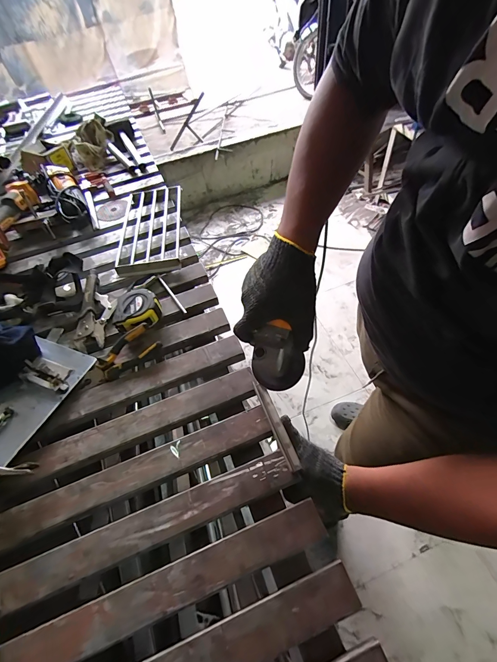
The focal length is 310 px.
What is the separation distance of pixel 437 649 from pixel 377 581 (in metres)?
0.202

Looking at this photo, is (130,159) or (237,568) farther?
(130,159)

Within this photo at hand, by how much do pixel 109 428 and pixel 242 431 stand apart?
0.221m

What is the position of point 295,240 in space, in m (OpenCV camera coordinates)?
(0.063, -0.120, 0.409)

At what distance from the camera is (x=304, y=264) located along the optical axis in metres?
0.413

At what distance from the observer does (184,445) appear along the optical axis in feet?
1.582

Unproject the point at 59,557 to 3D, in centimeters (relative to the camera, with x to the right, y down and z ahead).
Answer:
(-25.2, 30.1, 41.0)

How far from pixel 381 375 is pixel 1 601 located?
0.632 metres

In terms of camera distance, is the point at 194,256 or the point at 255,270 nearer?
the point at 255,270

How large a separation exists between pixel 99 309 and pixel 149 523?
43.7cm

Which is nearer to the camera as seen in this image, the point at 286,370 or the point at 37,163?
the point at 286,370

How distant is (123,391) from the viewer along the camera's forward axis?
544 millimetres

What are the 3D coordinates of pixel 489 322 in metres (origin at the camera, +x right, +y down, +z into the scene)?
(0.221, -0.008, 0.282)

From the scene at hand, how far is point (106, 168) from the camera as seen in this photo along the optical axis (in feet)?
3.312

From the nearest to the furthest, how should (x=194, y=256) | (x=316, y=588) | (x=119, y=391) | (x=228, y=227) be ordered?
(x=316, y=588)
(x=119, y=391)
(x=194, y=256)
(x=228, y=227)

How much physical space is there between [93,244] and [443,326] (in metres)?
0.807

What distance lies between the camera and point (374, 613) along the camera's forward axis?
97.0cm

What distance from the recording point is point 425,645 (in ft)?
2.995

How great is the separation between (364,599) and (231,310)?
143.8cm

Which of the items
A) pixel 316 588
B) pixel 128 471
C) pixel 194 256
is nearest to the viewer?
pixel 316 588

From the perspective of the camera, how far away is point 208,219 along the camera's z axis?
89.36 inches

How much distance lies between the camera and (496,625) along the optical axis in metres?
0.935

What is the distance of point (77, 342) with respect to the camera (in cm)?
60.8
